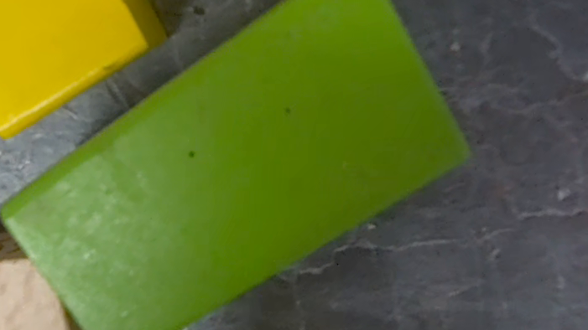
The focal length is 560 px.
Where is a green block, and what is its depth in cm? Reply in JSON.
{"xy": [304, 126], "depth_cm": 7.8}
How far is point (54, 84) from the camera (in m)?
0.091
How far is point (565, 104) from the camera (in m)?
0.101
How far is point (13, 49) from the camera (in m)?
0.090
